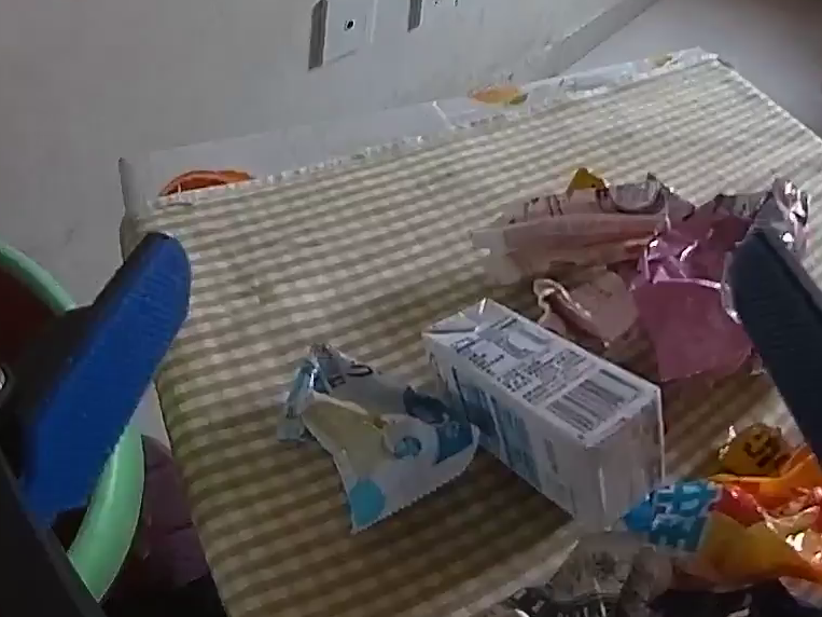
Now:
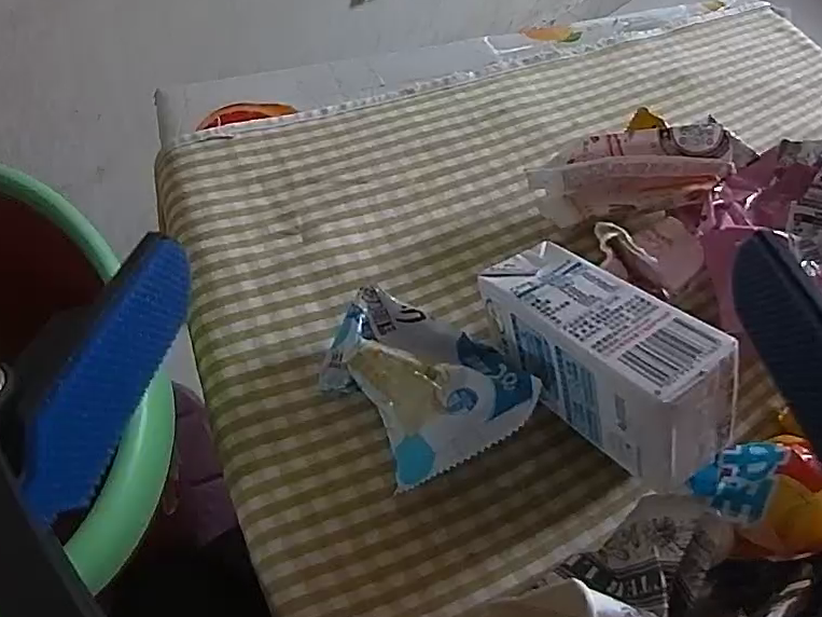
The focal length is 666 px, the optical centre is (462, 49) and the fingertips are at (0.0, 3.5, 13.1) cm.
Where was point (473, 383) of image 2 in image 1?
[418, 432]
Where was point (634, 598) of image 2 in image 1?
out of view
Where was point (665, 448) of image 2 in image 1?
[594, 488]
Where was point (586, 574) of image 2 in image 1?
[532, 606]
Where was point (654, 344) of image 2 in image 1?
[580, 393]
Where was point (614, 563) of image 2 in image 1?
[560, 596]
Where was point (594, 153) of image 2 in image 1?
[534, 213]
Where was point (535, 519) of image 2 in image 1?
[485, 556]
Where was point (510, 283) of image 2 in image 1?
[450, 339]
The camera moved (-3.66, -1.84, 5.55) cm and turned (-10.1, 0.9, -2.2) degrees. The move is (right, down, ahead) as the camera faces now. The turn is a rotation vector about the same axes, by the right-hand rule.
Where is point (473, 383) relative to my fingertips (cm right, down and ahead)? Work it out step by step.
Same point in image 1: (418, 432)
Lens distortion: too large to triangulate
Depth by eye ~ 22.9 cm
Right of the camera ~ 0.4 cm
Down from the camera ~ 12.6 cm
Offset = (right, down, depth) - fingertips = (0.4, 12.6, 22.9) - (0.0, 3.5, 13.1) = (0.4, 9.1, 9.8) cm
Between the fingers? no
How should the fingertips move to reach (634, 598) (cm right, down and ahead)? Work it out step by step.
Same point in image 1: out of view, so can't triangulate
Depth by eye ~ 16.5 cm
Right of the camera ~ 5.9 cm
Down from the camera ~ 18.9 cm
Offset = (right, down, depth) - fingertips = (5.9, 18.9, 16.5) - (0.0, 3.5, 13.1) = (5.9, 15.4, 3.4) cm
Between the fingers? no
